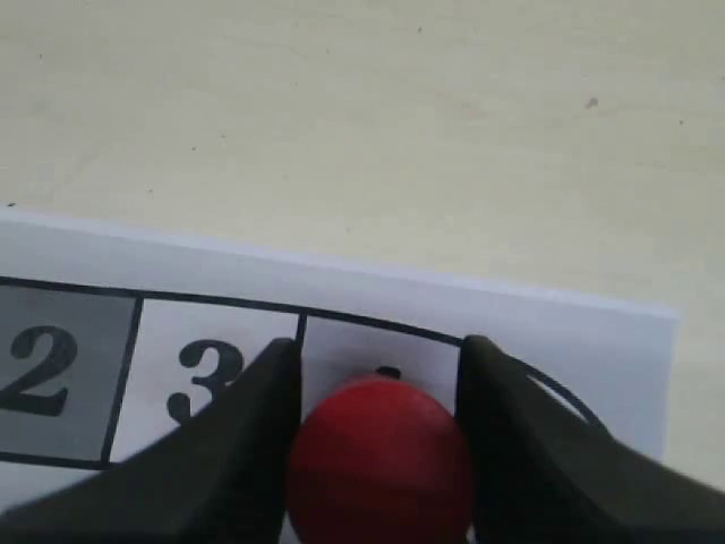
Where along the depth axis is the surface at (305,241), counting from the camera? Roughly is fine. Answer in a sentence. Along the camera's viewing axis, the surface at (305,241) is 16 centimetres out.
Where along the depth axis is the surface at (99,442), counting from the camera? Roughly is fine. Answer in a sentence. Along the camera's viewing axis, the surface at (99,442) is 15 centimetres out.
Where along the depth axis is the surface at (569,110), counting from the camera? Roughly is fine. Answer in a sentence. Along the camera's viewing axis, the surface at (569,110) is 17 centimetres out.
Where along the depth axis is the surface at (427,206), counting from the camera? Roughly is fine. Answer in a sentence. Along the camera's viewing axis, the surface at (427,206) is 16 centimetres out.
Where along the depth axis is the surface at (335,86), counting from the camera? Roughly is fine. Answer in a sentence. Along the camera's viewing axis, the surface at (335,86) is 17 centimetres out.
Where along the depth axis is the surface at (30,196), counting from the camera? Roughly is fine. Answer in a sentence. Along the camera's viewing axis, the surface at (30,196) is 16 centimetres out.
